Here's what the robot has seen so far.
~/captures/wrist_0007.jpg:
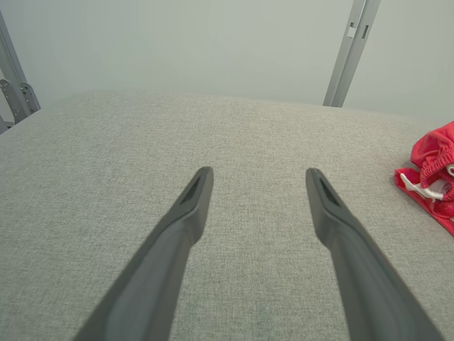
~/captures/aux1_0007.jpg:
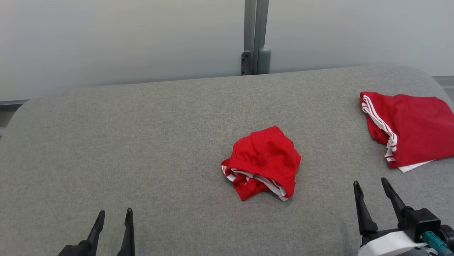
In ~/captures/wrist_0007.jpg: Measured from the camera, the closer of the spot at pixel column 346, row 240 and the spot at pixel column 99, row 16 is the spot at pixel column 346, row 240.
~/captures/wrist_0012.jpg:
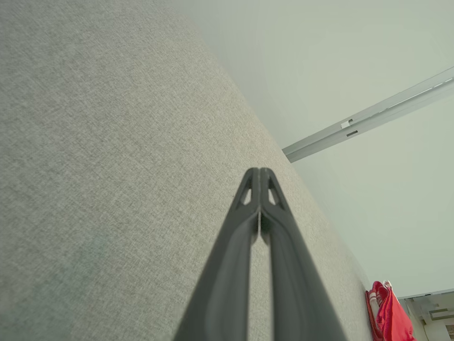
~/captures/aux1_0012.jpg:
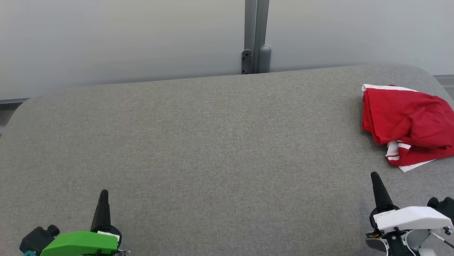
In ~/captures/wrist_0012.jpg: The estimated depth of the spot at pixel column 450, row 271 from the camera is 92.4 centimeters.
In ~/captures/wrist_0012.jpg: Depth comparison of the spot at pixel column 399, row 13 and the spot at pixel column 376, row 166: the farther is the spot at pixel column 376, row 166.
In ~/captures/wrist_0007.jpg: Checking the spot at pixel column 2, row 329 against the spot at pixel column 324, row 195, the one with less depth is the spot at pixel column 324, row 195.
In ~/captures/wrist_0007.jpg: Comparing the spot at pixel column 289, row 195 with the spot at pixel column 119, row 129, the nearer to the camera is the spot at pixel column 289, row 195.
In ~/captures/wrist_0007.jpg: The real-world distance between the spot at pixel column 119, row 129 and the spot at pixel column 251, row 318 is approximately 27.4 centimeters.
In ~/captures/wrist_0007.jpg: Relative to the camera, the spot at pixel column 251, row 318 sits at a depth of 15.7 centimeters.
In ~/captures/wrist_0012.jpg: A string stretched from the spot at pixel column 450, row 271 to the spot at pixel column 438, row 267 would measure 6.1 centimeters.
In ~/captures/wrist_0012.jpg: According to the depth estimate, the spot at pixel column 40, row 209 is 12.9 centimeters from the camera.
